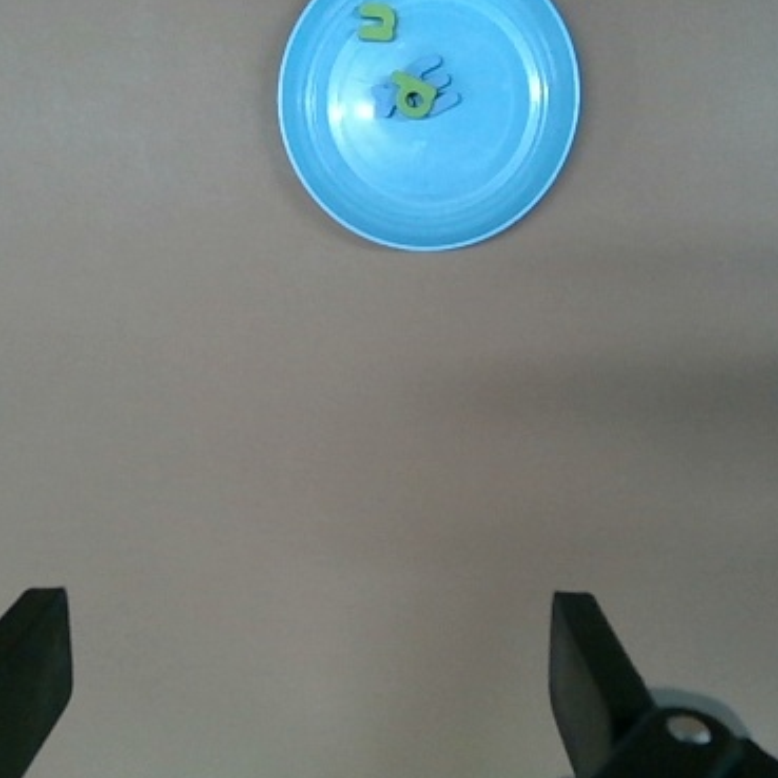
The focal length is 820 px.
<question>How much approach distance remains between the fingertips and the blue plate near [429, 98]? Answer in a sentence.</question>
<answer>It's 401 millimetres.</answer>
<question>Give the lateral move that would center the gripper on the blue plate near [429, 98]. Tell me briefly.</question>
<answer>About 55 millimetres right.</answer>
<question>Estimate the vertical offset, in the gripper's frame, from the end-effector axis to the blue plate near [429, 98]. Tell me briefly.</question>
<answer>Estimate: 183 millimetres up.</answer>
